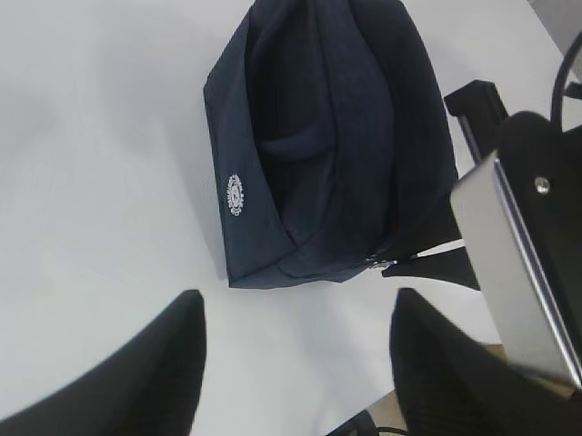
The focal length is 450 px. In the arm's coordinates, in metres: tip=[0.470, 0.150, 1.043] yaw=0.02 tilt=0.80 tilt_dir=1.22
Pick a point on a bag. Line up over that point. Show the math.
Bag: at (332, 147)
Where the gripper would land: (171, 356)
Offset right in the picture ≈ 0.054 m
Offset up in the picture ≈ 0.107 m
Picture right, in the arm's axes = (cos(yaw), sin(yaw)) = (cos(0.02), sin(0.02)) = (1.000, 0.020)
Picture up, in the arm's axes = (-sin(yaw), cos(yaw)) = (-0.020, 1.000)
Move = offset right * picture right + offset up * picture up = 0.054 * (1.000, 0.020) + 0.107 * (-0.020, 1.000) = (0.052, 0.108) m
Goal = tip + move = (0.470, 0.150) + (0.052, 0.108) = (0.522, 0.258) m
Length of the move = sqrt(0.052^2 + 0.108^2) = 0.120 m
Lined up before moving (within 0.02 m)? 0.120 >= 0.02, so no
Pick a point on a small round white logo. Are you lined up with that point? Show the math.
Small round white logo: at (235, 195)
Where the gripper would land: (171, 356)
Offset right in the picture ≈ 0.025 m
Offset up in the picture ≈ 0.115 m
Picture right, in the arm's axes = (cos(yaw), sin(yaw)) = (cos(0.02), sin(0.02)) = (1.000, 0.020)
Picture up, in the arm's axes = (-sin(yaw), cos(yaw)) = (-0.020, 1.000)
Move = offset right * picture right + offset up * picture up = 0.025 * (1.000, 0.020) + 0.115 * (-0.020, 1.000) = (0.023, 0.116) m
Goal = tip + move = (0.470, 0.150) + (0.023, 0.116) = (0.493, 0.266) m
Length of the move = sqrt(0.023^2 + 0.116^2) = 0.118 m
Lined up (within 0.02 m)? 0.118 >= 0.02, so no
